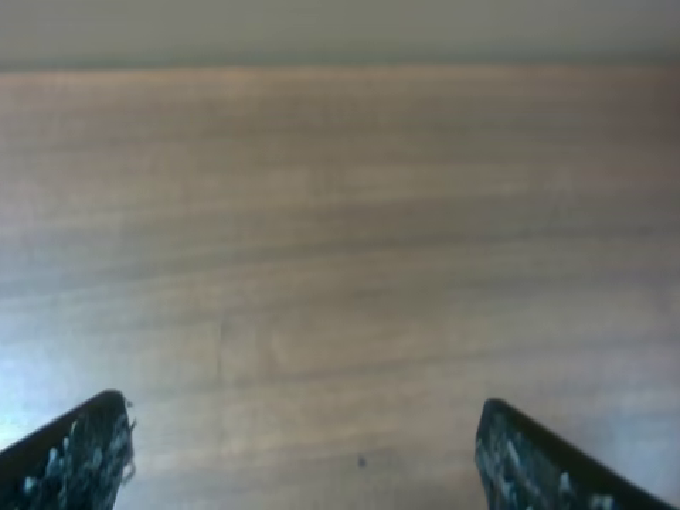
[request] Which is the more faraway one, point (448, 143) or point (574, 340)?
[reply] Point (448, 143)
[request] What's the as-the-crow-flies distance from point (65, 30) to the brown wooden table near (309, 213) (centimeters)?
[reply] 29.5 cm
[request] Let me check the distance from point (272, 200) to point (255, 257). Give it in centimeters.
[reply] 5.9 cm
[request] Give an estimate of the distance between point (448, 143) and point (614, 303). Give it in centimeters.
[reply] 20.7 cm
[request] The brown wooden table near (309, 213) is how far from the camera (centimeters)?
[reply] 40.4 cm
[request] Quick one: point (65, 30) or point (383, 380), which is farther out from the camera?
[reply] Point (65, 30)
